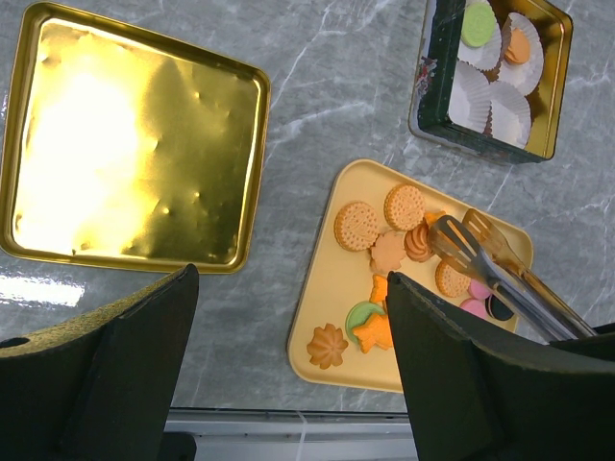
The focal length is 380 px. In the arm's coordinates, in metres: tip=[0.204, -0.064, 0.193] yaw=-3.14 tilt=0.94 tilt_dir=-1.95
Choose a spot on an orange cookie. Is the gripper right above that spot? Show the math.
Orange cookie: pixel (405, 204)
Going straight down, the gripper lands at: (201, 246)
Gap right in the image ≈ 0.203 m
Gap up in the image ≈ 0.041 m
Image right, in the arm's axes = (cos(yaw), sin(yaw)) = (cos(-3.14), sin(-3.14)) = (-1.000, -0.002)
Image up, in the arm's axes = (-sin(yaw), cos(yaw)) = (0.002, -1.000)
Move = gap right × image right + gap up × image up = 0.203 × (-1.000, -0.002) + 0.041 × (0.002, -1.000) = (-0.203, -0.041) m
New position = tip + move = (0.204, -0.064) + (-0.203, -0.041) = (0.001, -0.105) m
Distance to move = √((-0.203)² + (-0.041)²) = 0.207 m
Lined up (within 0.02 m)? 0.207 ≥ 0.02, so no
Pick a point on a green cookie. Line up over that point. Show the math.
Green cookie: pixel (363, 309)
Going straight down, the gripper lands at: (201, 246)
Gap right in the image ≈ 0.160 m
Gap up in the image ≈ -0.066 m
Image right, in the arm's axes = (cos(yaw), sin(yaw)) = (cos(-3.14), sin(-3.14)) = (-1.000, -0.002)
Image up, in the arm's axes = (-sin(yaw), cos(yaw)) = (0.002, -1.000)
Move = gap right × image right + gap up × image up = 0.160 × (-1.000, -0.002) + (-0.066) × (0.002, -1.000) = (-0.160, 0.066) m
New position = tip + move = (0.204, -0.064) + (-0.160, 0.066) = (0.044, 0.002) m
Distance to move = √((-0.160)² + 0.066²) = 0.173 m
Lined up before the move (within 0.02 m)? 0.173 ≥ 0.02, so no
